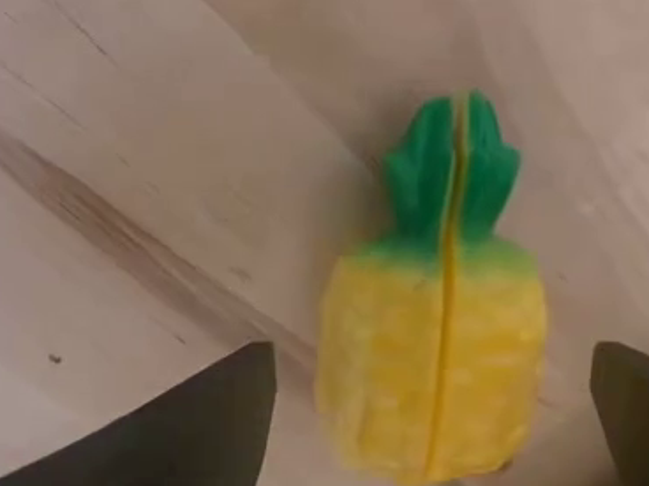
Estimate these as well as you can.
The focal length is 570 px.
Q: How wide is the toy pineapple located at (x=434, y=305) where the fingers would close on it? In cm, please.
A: 4.3
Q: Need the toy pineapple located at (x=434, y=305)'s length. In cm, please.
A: 7.8
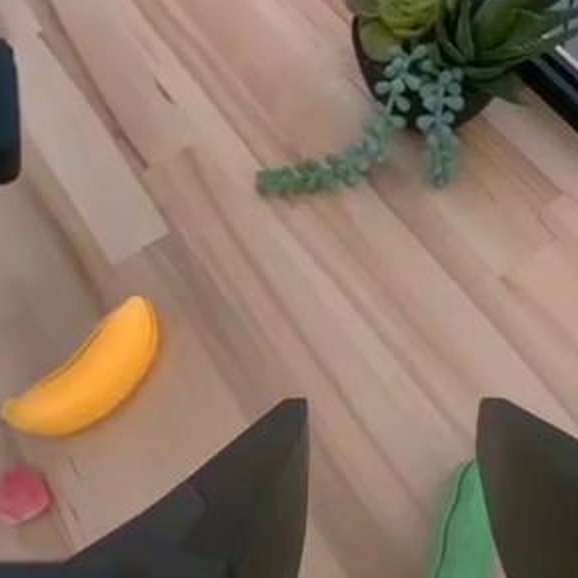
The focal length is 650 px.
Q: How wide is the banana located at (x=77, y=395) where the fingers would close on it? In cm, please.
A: 3.4
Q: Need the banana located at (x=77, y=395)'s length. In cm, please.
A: 8.5
